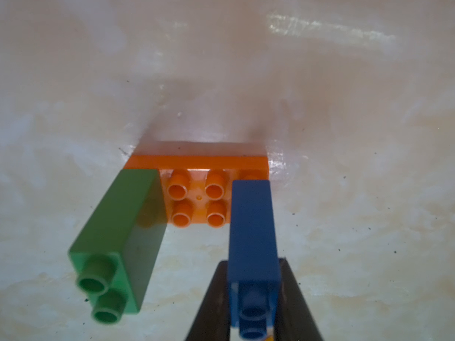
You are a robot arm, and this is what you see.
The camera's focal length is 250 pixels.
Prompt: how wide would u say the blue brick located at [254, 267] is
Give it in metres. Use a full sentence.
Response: From the image, the width of the blue brick located at [254, 267] is estimated at 0.015 m.

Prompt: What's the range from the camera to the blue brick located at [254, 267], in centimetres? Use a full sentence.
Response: The blue brick located at [254, 267] appears at a camera distance of 7.3 cm.

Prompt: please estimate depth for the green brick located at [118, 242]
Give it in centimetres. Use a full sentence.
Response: Measured from the camera, the green brick located at [118, 242] is 7.7 cm away.

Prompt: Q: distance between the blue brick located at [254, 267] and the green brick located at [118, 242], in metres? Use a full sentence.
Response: Going straight from the blue brick located at [254, 267] to the green brick located at [118, 242] covers 0.042 m.

